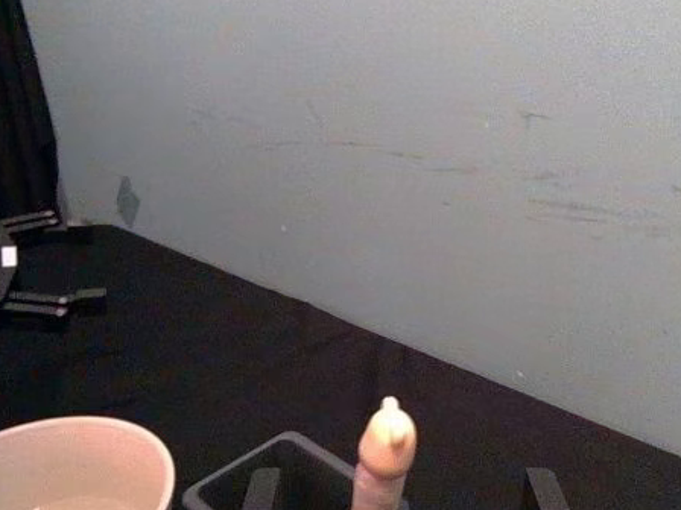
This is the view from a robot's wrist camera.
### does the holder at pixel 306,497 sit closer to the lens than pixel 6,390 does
Yes.

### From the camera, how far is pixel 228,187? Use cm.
69.9 centimetres.

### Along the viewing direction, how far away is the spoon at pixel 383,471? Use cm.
17.7 centimetres.

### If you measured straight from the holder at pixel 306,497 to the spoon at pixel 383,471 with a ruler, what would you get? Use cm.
6.9 centimetres.

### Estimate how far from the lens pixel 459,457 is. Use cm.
40.4 centimetres.

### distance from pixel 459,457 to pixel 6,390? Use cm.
37.1 centimetres.

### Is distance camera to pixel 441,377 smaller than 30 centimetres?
No.

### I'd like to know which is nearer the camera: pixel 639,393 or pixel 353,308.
Pixel 639,393.

